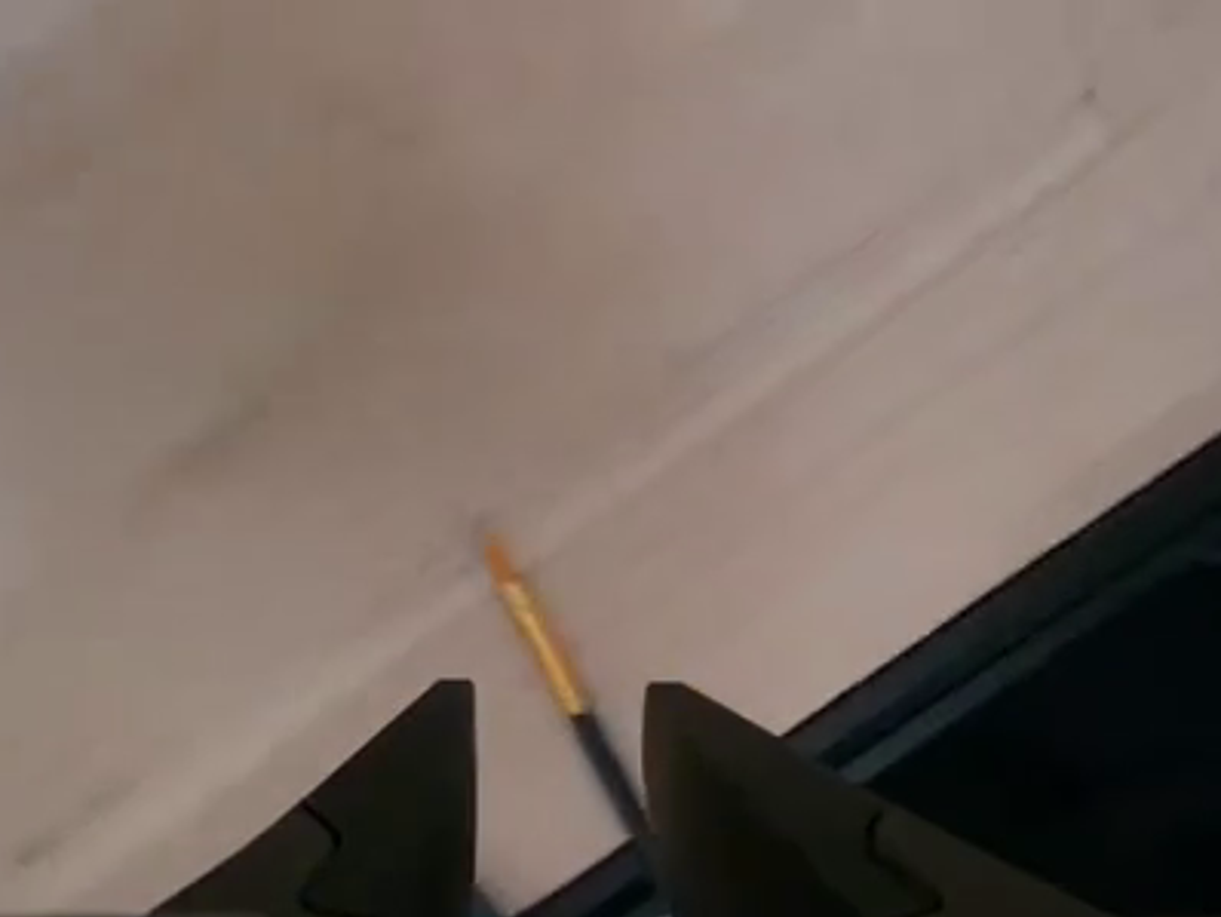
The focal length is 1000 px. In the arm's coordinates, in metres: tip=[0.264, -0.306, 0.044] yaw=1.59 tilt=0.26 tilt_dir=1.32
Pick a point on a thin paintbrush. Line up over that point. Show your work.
Thin paintbrush: pixel (538, 639)
Spot straight below the gripper: (463, 561)
Gap right in the image ≈ 0.012 m
Gap up in the image ≈ -0.014 m
Image right, in the arm's axes = (cos(yaw), sin(yaw)) = (cos(1.59), sin(1.59)) = (-0.019, 1.000)
Image up, in the arm's axes = (-sin(yaw), cos(yaw)) = (-1.000, -0.019)
Move = gap right × image right + gap up × image up = 0.012 × (-0.019, 1.000) + (-0.014) × (-1.000, -0.019) = (0.014, 0.012) m
Goal = tip + move = (0.264, -0.306) + (0.014, 0.012) = (0.278, -0.294) m
Distance to move = √(0.014² + 0.012²) = 0.018 m
Already lined up (within 0.02 m)? 0.018 < 0.02, so yes
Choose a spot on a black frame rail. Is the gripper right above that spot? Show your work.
Black frame rail: pixel (1081, 584)
Spot straight below the gripper: (463, 561)
Gap right in the image ≈ 0.111 m
Gap up in the image ≈ -0.013 m
Image right, in the arm's axes = (cos(yaw), sin(yaw)) = (cos(1.59), sin(1.59)) = (-0.019, 1.000)
Image up, in the arm's axes = (-sin(yaw), cos(yaw)) = (-1.000, -0.019)
Move = gap right × image right + gap up × image up = 0.111 × (-0.019, 1.000) + (-0.013) × (-1.000, -0.019) = (0.011, 0.111) m
Goal = tip + move = (0.264, -0.306) + (0.011, 0.111) = (0.275, -0.195) m
Distance to move = √(0.011² + 0.111²) = 0.112 m
Lined up (within 0.02 m)? 0.112 ≥ 0.02, so no
